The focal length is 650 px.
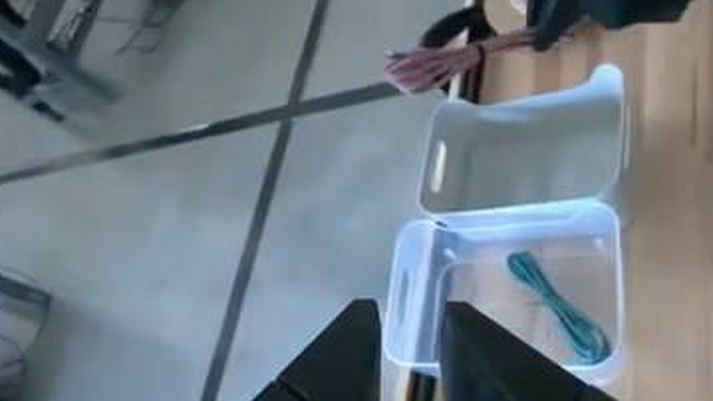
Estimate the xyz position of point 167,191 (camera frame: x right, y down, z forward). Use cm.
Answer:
(-81.3, -3.6, 277.6)

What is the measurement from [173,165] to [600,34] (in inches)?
94.09

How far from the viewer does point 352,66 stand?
241.3cm

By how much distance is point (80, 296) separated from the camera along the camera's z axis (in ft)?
9.153

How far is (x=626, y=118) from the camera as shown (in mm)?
553

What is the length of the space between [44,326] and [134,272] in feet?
1.971

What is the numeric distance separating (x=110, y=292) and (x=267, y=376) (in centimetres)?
106.8

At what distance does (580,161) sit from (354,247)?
135.3 cm

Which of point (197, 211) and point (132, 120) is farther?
point (132, 120)

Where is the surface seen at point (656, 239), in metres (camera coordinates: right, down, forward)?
(0.264, 0.034, 0.564)

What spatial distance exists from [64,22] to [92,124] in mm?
562

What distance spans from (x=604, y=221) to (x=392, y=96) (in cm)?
169.7

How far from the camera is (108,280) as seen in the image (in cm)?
271.3

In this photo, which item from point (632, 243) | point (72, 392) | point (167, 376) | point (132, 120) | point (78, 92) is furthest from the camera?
point (78, 92)

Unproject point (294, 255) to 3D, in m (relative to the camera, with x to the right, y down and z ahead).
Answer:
(-0.202, 0.181, 2.107)

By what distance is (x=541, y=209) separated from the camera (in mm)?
556

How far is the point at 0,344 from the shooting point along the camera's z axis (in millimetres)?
2822

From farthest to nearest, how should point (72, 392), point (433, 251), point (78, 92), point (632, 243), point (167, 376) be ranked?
point (78, 92)
point (72, 392)
point (167, 376)
point (433, 251)
point (632, 243)

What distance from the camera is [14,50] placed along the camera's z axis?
3328 mm

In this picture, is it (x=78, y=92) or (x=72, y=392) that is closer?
(x=72, y=392)

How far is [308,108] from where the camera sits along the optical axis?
2.449m

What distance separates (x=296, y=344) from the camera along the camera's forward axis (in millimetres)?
1910
